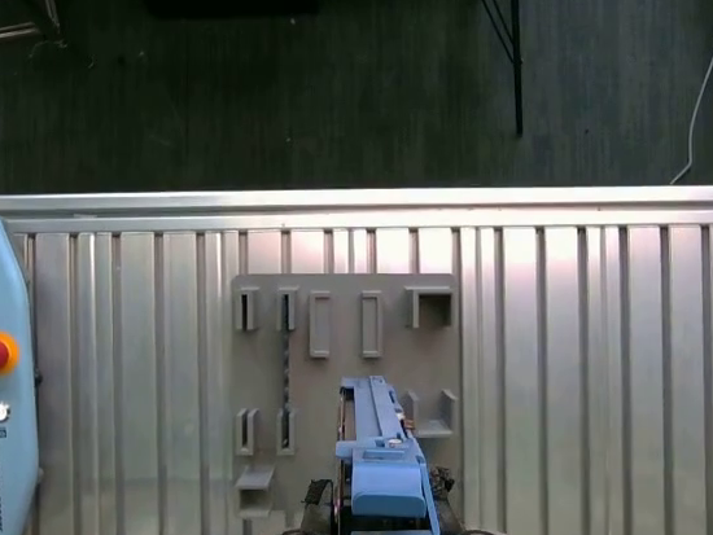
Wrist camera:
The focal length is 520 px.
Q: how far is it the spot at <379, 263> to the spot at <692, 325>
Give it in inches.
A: 12.0 inches
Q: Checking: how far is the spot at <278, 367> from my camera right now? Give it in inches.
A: 18.2 inches
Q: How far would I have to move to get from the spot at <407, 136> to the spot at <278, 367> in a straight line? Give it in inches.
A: 38.7 inches
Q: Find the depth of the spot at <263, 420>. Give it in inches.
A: 18.1 inches
